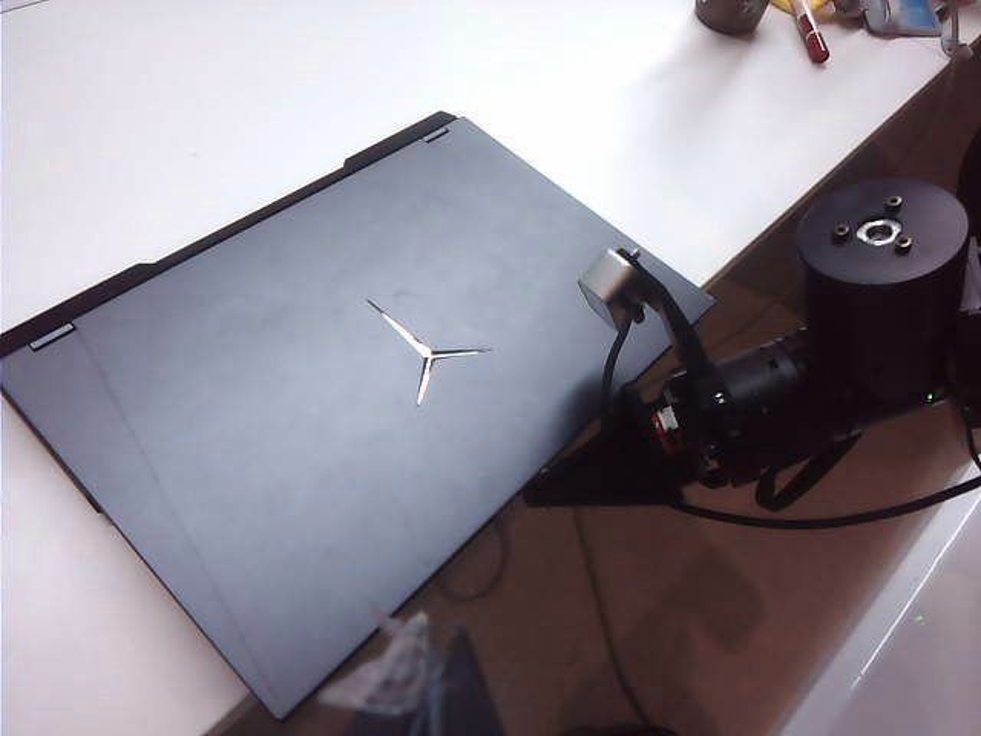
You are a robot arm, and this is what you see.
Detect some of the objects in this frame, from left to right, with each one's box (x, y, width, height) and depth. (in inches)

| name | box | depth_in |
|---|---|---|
| dark gray laptop | [0, 113, 633, 605] | 15.3 |
| red pen | [791, 0, 38, 63] | 28.6 |

